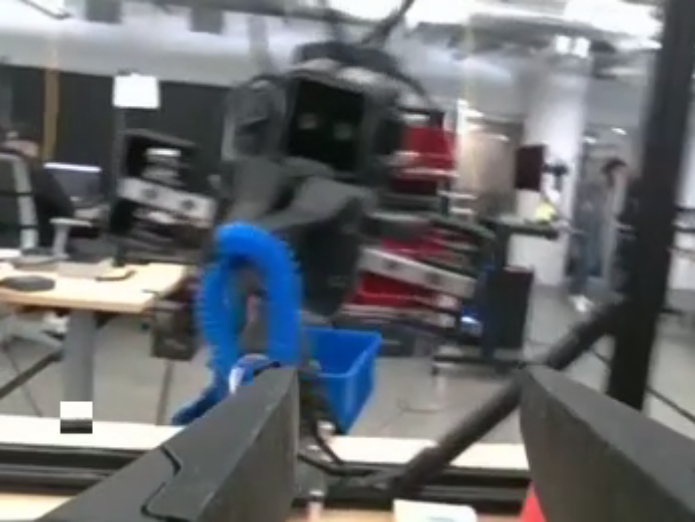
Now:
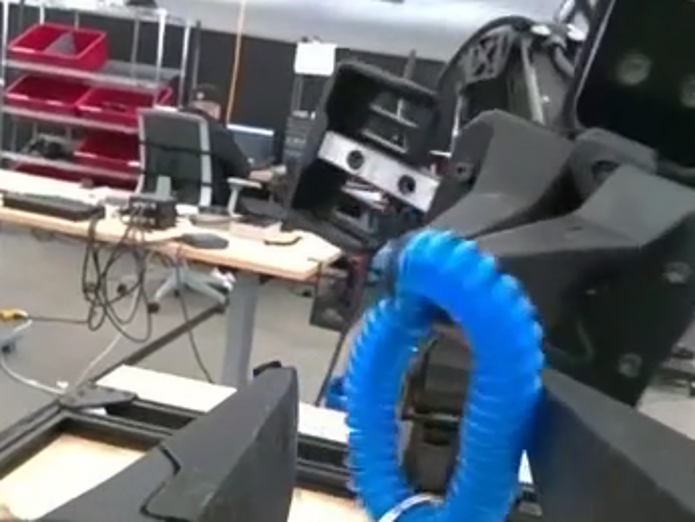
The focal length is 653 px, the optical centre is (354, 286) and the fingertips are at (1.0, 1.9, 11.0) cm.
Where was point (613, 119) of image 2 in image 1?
[306, 148]
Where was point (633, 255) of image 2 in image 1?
[324, 224]
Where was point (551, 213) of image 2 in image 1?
[279, 208]
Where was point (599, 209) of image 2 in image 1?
[303, 201]
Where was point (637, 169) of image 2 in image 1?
[320, 177]
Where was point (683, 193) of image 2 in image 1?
[345, 187]
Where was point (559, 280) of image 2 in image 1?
[296, 239]
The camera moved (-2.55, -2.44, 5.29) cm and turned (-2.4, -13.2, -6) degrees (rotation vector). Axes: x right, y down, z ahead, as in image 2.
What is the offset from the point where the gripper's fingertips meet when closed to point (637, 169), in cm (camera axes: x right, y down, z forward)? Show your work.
Same point in image 1: (320, 177)
Lens distortion: small
Without the rotation = (320, 177) rotated by (2.4, 13.2, 6) degrees = (485, 151)
Parallax in x = 485 - 637 = -152 px
Pixels from centre = 485 - 354 = 131 px
Depth = (focal length * move right - pixels from centre * move ahead) / parallax = (653 * (-2.55) - 131 * 5.29) / (-152) = (-1665.15 - 692.99) / (-152) = -2358.14 / (-152) = 15.5 cm
Right of the camera = (x - centre x) * depth / focal length = (637 - 354) * 15.5 / 653 = 6.7 cm
Down from the camera = (y - centre y) * depth / focal length = (169 - 286) * 15.5 / 653 = -2.8 cm
From the fingertips = (right, down, depth) - fingertips = (6.7, -2.8, 15.5) - (1.0, 1.9, 11.0) = (5.7, -4.7, 4.5) cm
Between the fingers? no
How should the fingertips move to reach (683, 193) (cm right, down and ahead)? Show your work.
Same point in image 1: (345, 187)
Lens distortion: small
Without the rotation = (345, 187) rotated by (2.4, 13.2, 6) degrees = (510, 163)
Parallax in x = 510 - 683 = -173 px
Pixels from centre = 510 - 354 = 156 px
Depth = (focal length * move right - pixels from centre * move ahead) / parallax = (653 * (-2.55) - 156 * 5.29) / (-173) = (-1665.15 - 825.24) / (-173) = -2490.39 / (-173) = 14.4 cm
Right of the camera = (x - centre x) * depth / focal length = (683 - 354) * 14.4 / 653 = 7.3 cm
Down from the camera = (y - centre y) * depth / focal length = (193 - 286) * 14.4 / 653 = -2.1 cm
From the fingertips = (right, down, depth) - fingertips = (7.3, -2.1, 14.4) - (1.0, 1.9, 11.0) = (6.3, -4.0, 3.4) cm
Between the fingers? no
